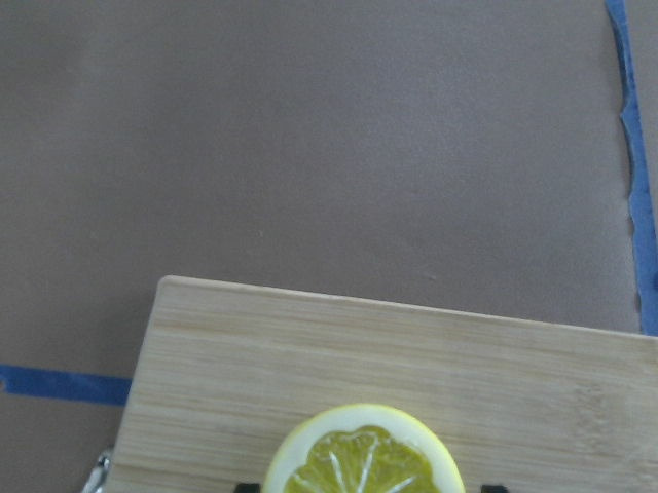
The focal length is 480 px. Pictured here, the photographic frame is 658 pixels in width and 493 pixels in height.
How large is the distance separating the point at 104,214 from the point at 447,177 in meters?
0.149

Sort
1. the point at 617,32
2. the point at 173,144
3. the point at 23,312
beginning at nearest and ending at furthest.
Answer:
the point at 23,312
the point at 173,144
the point at 617,32

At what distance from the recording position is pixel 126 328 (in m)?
0.186

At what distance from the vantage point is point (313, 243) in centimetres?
19.9

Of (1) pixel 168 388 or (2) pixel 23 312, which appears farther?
(2) pixel 23 312

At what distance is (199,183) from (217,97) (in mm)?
45

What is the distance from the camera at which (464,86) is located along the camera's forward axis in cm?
22.5

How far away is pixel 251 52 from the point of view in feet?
0.757

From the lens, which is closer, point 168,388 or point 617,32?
point 168,388

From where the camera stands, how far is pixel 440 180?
0.209 meters

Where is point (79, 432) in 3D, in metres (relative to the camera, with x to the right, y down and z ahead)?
(-0.092, 0.069, 0.173)

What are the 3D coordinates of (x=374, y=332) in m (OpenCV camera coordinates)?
(0.015, 0.029, 0.156)

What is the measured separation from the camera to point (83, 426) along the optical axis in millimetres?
174

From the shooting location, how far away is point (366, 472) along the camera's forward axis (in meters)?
0.118

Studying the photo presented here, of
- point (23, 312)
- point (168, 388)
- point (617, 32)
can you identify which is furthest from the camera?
point (617, 32)

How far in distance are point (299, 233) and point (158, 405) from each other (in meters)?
0.086

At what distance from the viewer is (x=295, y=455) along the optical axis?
0.122m

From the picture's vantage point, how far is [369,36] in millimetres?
235

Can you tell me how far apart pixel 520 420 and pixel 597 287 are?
0.247 feet

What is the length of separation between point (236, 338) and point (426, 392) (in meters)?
0.063

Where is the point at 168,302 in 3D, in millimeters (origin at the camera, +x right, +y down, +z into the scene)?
(-54, 19, 159)

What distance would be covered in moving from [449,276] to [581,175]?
78 millimetres

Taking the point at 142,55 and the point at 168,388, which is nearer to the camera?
the point at 168,388
